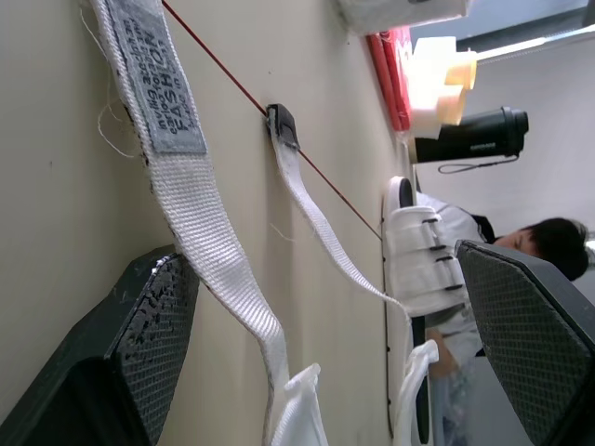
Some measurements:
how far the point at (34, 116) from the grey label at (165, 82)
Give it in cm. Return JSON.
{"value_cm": 3.0}
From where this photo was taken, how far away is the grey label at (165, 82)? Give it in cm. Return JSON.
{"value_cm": 8.8}
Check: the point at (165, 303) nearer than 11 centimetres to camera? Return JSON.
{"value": true}
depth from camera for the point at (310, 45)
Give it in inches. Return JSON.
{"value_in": 9.0}
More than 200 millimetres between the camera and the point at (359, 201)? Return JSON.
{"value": true}
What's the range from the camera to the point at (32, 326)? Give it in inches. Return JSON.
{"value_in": 2.6}
